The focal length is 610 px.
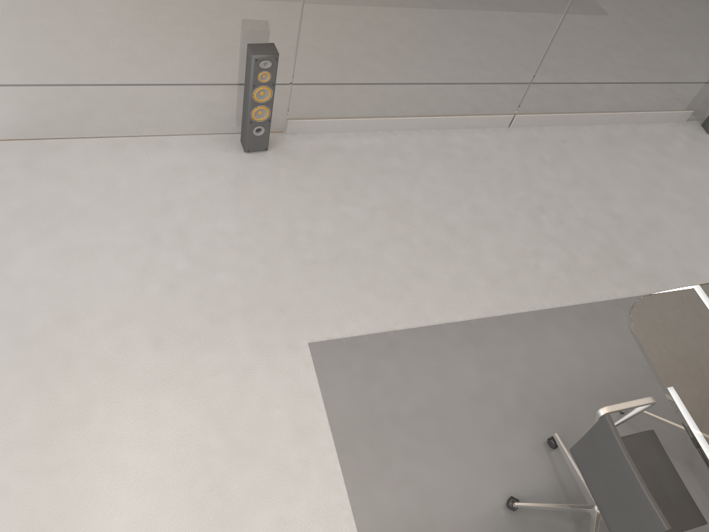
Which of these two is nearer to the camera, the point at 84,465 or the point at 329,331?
the point at 84,465

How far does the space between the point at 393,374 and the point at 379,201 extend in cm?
121

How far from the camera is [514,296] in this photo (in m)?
3.59

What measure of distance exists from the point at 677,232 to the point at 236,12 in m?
3.22

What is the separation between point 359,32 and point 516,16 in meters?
1.01

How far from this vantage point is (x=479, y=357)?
3.27 meters

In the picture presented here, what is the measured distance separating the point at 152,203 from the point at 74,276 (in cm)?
62

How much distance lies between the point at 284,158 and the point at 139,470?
2.08 m

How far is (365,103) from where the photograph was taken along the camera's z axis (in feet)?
13.2

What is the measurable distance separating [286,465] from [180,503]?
0.47m

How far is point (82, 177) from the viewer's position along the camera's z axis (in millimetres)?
3485

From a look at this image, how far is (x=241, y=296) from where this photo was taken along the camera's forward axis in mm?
3213

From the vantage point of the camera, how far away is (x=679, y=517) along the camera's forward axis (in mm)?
2479

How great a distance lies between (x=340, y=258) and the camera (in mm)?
3501

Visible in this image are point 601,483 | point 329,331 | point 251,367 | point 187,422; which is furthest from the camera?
point 329,331

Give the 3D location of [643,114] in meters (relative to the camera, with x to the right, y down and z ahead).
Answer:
(2.31, -1.21, 4.90)

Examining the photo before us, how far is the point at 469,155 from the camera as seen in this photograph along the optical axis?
430cm

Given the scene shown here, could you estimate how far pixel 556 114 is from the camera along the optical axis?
462cm

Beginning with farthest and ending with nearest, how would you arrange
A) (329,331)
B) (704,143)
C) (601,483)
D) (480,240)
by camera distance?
(704,143)
(480,240)
(329,331)
(601,483)

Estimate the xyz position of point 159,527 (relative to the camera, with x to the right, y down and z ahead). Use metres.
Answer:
(-0.78, 1.05, 2.47)

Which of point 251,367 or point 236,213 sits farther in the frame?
point 236,213

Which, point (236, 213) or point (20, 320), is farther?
point (236, 213)

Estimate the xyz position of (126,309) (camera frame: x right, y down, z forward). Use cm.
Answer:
(-113, 22, 303)
